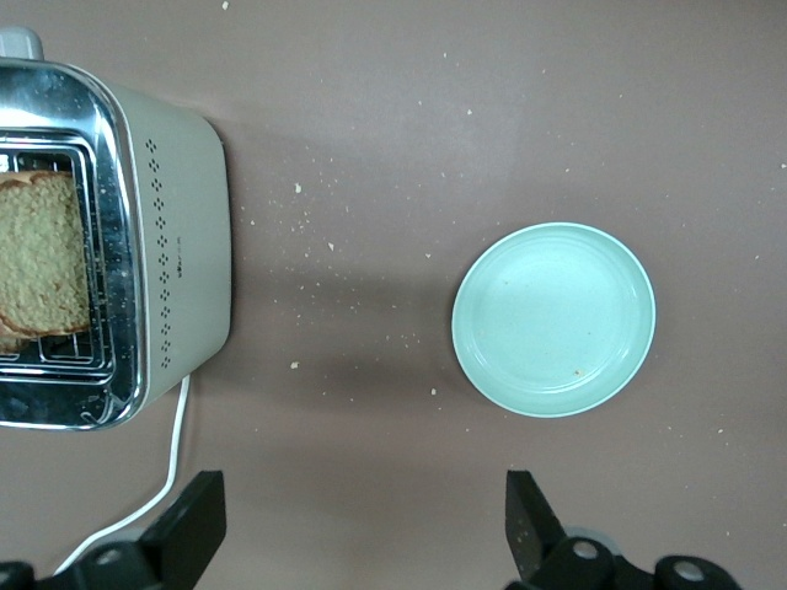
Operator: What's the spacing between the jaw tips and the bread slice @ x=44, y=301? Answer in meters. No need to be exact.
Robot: approx. 0.26 m
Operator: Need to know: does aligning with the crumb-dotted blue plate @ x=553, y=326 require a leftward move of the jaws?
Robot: no
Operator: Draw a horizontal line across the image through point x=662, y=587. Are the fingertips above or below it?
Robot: above
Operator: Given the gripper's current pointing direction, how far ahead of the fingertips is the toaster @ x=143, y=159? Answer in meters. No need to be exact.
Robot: approx. 0.17 m
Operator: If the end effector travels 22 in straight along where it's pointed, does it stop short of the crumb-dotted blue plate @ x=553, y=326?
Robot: no
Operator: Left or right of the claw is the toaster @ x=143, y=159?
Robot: left
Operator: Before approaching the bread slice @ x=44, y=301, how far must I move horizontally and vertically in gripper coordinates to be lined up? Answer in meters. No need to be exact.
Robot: left: 0.22 m, then up: 0.05 m
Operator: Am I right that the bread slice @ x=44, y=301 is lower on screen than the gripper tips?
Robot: no
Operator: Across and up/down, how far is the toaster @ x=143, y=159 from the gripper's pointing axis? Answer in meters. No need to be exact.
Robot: left: 0.16 m, then up: 0.14 m
